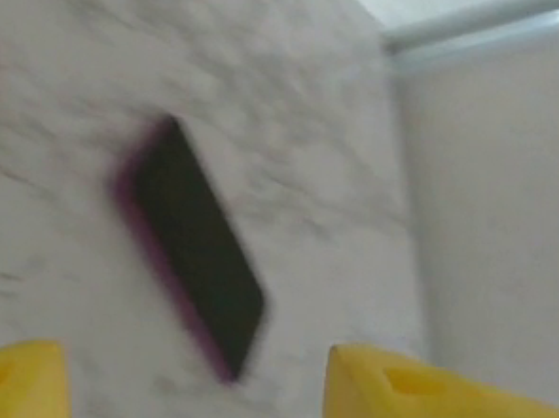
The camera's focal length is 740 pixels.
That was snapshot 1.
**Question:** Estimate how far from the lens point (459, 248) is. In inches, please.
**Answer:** The depth is 32.0 inches.

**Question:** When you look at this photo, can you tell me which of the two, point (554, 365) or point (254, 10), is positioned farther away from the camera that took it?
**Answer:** point (554, 365)

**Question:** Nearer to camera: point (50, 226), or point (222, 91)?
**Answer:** That would be point (50, 226).

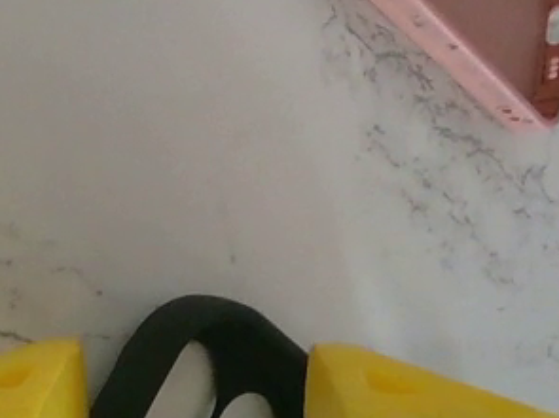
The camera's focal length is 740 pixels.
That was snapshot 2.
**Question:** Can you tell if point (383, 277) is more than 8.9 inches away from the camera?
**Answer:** no

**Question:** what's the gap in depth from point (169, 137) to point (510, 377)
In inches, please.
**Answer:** My estimate is 3.3 inches.

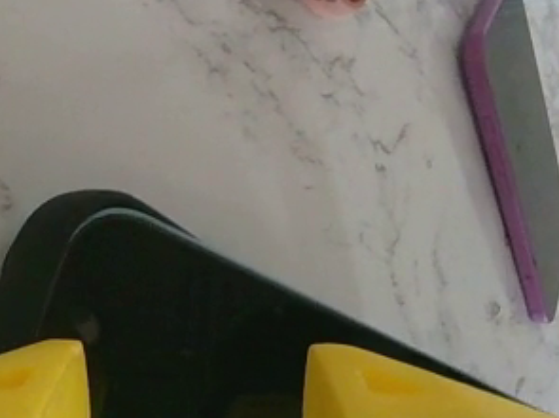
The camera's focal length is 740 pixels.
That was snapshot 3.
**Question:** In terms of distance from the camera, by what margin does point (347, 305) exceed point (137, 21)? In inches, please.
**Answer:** Estimated 2.7 inches.

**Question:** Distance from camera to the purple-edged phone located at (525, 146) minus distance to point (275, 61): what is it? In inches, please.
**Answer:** 5.9 inches behind.

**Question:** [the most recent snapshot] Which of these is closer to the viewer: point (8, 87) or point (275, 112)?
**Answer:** Point (8, 87) is nearer.

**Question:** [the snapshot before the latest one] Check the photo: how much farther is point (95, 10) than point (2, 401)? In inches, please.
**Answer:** My estimate is 1.2 inches.

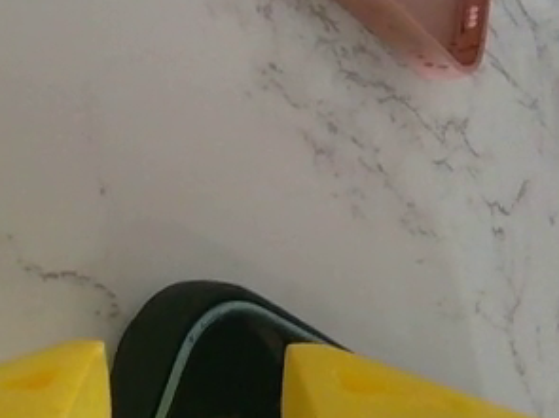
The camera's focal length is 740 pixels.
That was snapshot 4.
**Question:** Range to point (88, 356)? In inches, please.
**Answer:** The camera is 3.3 inches from point (88, 356).

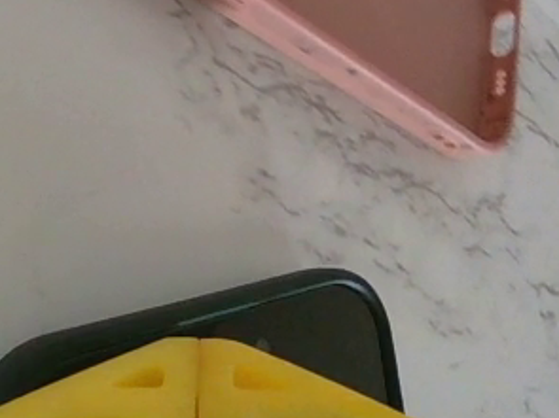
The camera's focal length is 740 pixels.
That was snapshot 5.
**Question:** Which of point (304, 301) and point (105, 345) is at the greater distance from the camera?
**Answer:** It's point (304, 301).

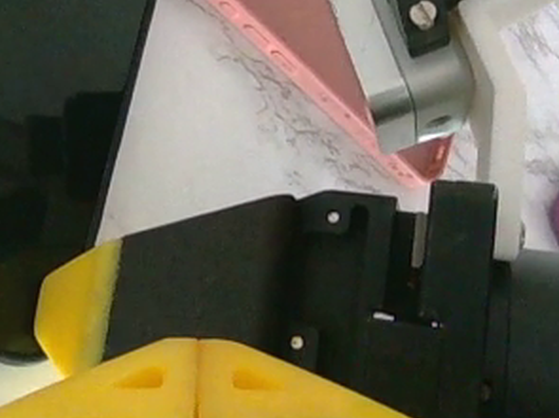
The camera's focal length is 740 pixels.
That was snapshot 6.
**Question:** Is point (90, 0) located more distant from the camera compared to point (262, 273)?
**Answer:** yes

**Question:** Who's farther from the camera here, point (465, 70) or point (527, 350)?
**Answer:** My answer is point (465, 70).

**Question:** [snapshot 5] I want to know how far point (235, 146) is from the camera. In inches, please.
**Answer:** It's 5.1 inches away.

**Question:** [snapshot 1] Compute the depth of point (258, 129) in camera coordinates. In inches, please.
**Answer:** Looks like 20.1 inches.

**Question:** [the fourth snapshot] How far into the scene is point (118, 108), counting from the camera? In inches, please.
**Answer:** Looks like 4.6 inches.

